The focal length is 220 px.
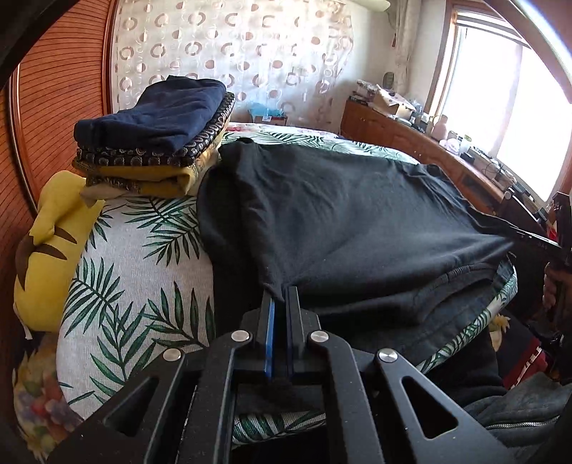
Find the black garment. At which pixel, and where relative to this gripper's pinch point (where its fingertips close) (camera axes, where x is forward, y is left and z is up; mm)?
(350,214), offset (99, -77, 62)

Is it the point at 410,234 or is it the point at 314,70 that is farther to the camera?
the point at 314,70

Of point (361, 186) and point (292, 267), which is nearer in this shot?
point (292, 267)

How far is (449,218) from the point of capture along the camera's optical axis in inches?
11.05

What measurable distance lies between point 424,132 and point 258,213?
1.902 metres

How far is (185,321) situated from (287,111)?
84.67 inches

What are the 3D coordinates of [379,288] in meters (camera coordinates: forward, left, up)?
(0.158, -0.078, -0.038)

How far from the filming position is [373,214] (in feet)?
0.796

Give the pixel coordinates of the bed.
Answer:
(143, 286)

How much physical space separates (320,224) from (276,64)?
2.030m

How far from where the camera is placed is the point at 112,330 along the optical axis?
113 mm

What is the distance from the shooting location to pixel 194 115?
0.214 meters

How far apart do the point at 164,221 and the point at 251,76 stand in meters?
1.970

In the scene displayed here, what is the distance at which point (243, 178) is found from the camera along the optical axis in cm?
22.2

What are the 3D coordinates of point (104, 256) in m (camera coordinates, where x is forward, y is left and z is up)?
(0.153, 0.158, -0.014)

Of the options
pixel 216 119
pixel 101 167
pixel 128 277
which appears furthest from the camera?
pixel 216 119

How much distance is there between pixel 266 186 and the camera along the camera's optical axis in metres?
0.229

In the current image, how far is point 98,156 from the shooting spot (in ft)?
0.551

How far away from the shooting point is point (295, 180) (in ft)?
0.822
